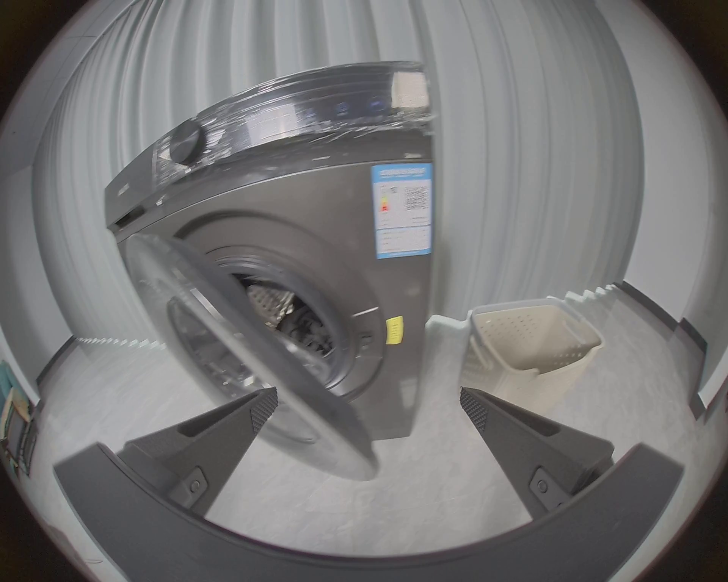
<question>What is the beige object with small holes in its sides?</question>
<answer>It is a plastic laundry basket.</answer>
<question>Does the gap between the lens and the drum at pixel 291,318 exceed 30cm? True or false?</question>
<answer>true</answer>
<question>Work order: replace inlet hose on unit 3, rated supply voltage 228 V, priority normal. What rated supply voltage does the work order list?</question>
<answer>228 V</answer>
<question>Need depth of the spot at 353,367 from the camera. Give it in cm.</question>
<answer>about 35.7cm</answer>
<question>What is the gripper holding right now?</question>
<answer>Nothing, it's empty.</answer>
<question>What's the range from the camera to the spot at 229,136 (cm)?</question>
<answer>about 16.4cm</answer>
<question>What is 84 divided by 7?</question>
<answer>12</answer>
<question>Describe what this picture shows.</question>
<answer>An open gripper faces a dark grey front-loading washing machine with its door open, next to a beige basket and in front of a pale curtain.</answer>
